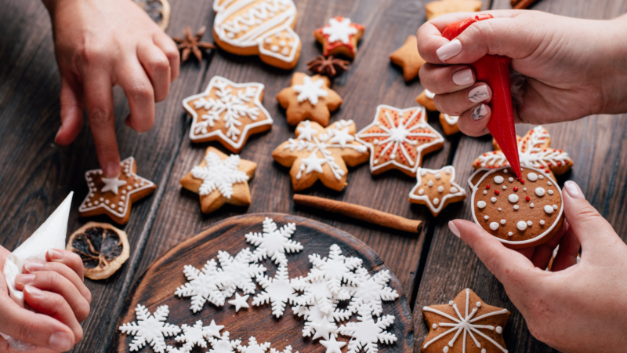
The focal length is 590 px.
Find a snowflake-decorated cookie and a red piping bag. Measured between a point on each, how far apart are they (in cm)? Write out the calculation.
Snowflake-decorated cookie: at (530, 154), depth ≈ 41.8 cm
Red piping bag: at (500, 93), depth ≈ 36.2 cm
Difference across the image ≈ 5.2 cm
Depth difference = 41.8 - 36.2 = 5.6 cm
Straight-line distance = sqrt(difference across the image^2 + depth difference^2) = sqrt(5.2^2 + 5.6^2) = 7.6 cm
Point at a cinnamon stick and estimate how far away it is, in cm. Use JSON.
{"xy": [360, 212], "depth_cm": 42.2}
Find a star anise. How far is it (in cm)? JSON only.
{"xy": [192, 44], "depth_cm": 48.1}
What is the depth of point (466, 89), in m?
0.373
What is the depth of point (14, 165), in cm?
44.9
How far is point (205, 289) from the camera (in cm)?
39.5
